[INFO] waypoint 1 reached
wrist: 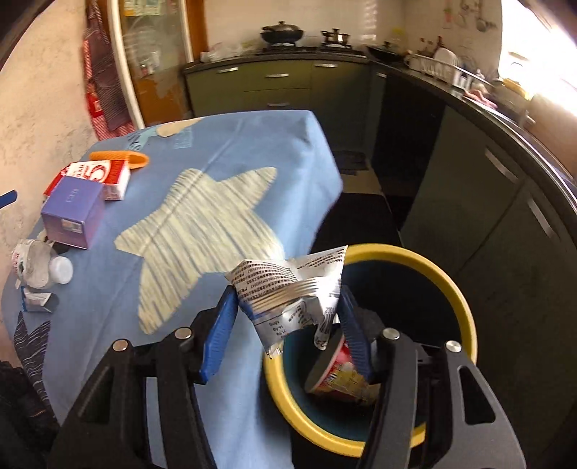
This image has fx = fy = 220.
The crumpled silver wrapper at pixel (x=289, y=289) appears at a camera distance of 11 cm.
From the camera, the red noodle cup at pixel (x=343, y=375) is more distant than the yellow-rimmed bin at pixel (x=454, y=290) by 6 cm.
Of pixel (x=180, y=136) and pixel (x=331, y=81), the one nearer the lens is pixel (x=180, y=136).
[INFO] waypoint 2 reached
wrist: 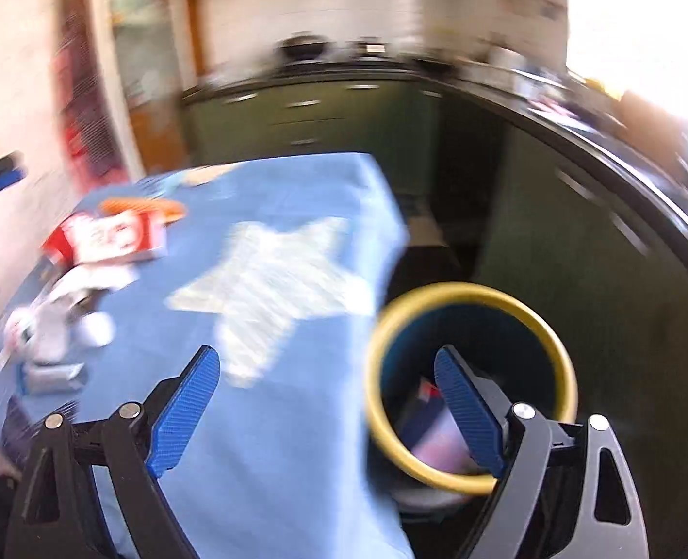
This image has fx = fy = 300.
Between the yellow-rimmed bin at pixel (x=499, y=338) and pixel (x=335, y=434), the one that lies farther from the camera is the yellow-rimmed bin at pixel (x=499, y=338).
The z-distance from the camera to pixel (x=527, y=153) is 63 cm.
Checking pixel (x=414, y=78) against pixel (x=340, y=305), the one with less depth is pixel (x=340, y=305).
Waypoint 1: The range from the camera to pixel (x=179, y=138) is 37 cm.
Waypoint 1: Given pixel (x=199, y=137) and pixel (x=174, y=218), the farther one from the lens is pixel (x=199, y=137).
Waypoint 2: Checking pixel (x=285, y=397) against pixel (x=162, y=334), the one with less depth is pixel (x=285, y=397).
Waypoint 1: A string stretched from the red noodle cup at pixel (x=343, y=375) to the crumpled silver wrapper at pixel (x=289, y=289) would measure 24 cm.
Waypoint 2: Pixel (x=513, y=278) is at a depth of 81 cm.
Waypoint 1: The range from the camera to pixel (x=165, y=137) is 37 cm.
